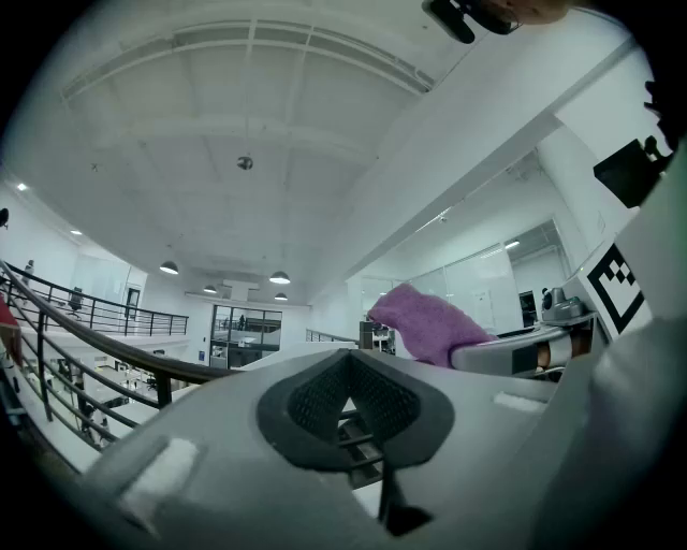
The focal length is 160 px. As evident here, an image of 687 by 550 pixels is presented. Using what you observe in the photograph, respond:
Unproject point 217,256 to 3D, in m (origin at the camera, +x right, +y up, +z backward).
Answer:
(-4.566, 0.502, -4.922)

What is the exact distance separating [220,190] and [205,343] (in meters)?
6.656

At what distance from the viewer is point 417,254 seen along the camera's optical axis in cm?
375.7

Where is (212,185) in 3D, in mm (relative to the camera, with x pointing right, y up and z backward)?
(-2656, 1698, -2480)

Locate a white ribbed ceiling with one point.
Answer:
(247,107)

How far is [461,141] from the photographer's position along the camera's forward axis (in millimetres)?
860

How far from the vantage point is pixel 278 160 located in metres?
2.256

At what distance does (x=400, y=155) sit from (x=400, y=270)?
2941 mm

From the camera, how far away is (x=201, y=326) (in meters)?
5.615

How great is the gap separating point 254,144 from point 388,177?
81.80 inches

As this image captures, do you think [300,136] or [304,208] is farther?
[304,208]

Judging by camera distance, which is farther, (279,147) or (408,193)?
(279,147)

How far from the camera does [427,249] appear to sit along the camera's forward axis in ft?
11.268

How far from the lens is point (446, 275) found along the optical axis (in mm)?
2948

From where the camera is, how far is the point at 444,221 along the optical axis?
235.5 cm

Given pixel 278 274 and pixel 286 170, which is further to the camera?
pixel 278 274

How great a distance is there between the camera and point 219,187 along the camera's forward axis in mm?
2563

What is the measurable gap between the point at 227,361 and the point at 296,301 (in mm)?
4297
